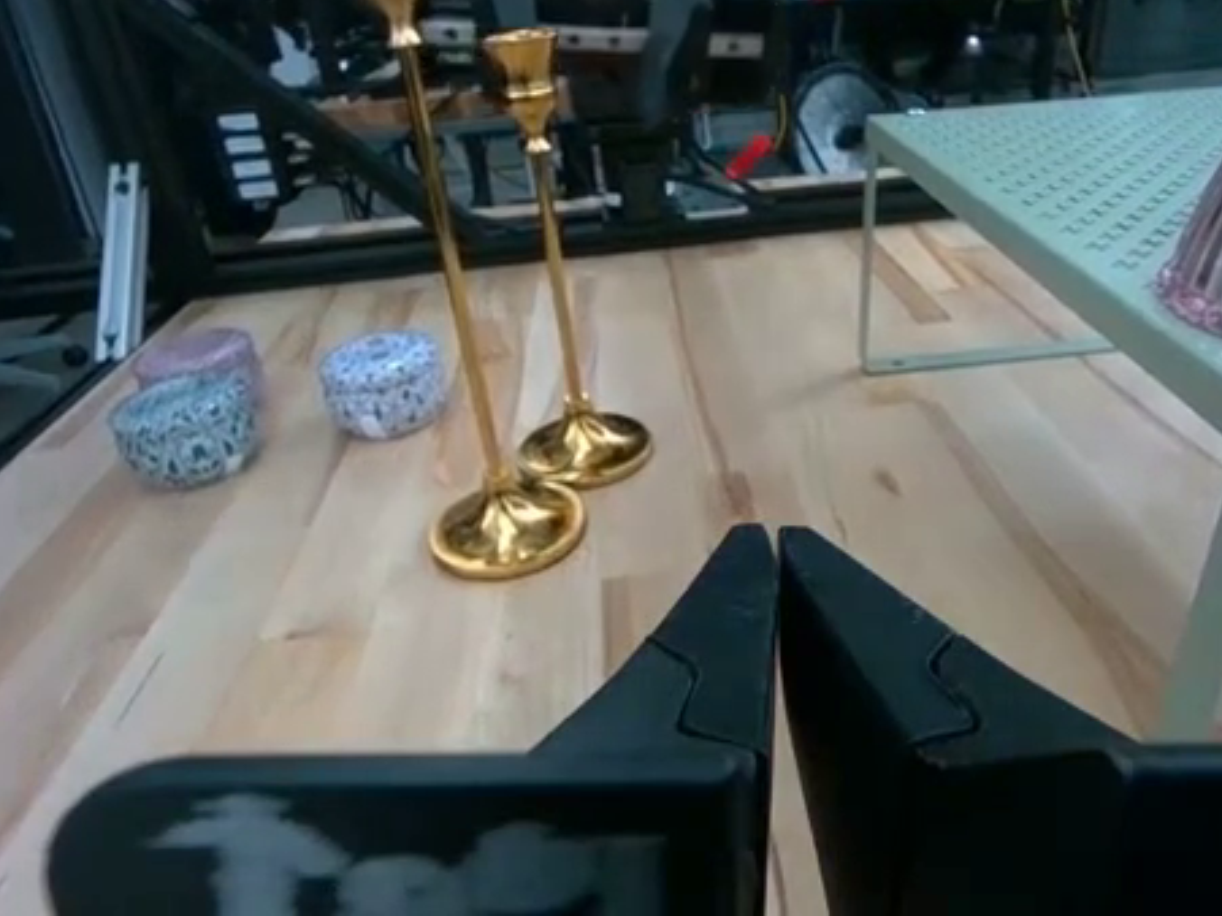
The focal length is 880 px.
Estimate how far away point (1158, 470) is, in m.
0.39
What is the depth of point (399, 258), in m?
0.70
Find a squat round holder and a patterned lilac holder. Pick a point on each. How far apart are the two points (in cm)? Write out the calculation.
Squat round holder: at (182, 424), depth: about 41.4 cm
Patterned lilac holder: at (380, 375), depth: about 44.2 cm
Gap across the image: about 8.8 cm
Depth gap = 44.2 - 41.4 = 2.8 cm
Distance = sqrt(gap across the image^2 + depth gap^2) = sqrt(8.8^2 + 2.8^2) = 9.2 cm
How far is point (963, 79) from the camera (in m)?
3.60
